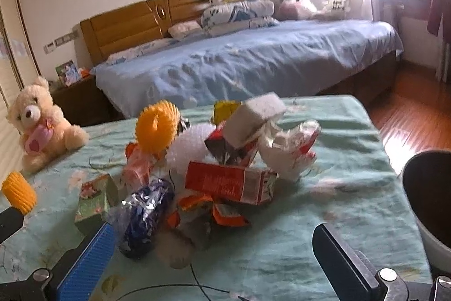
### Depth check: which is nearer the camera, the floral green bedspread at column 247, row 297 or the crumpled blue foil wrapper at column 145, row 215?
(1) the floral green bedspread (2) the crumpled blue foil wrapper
1

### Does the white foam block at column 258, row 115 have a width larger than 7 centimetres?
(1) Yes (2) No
2

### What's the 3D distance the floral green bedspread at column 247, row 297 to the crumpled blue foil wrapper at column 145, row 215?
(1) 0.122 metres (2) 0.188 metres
1

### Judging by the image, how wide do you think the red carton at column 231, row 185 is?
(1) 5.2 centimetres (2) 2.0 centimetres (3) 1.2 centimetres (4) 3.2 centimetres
4

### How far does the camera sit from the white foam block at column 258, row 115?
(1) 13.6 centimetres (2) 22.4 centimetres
2

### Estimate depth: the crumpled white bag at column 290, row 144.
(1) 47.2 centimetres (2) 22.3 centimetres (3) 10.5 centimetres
2

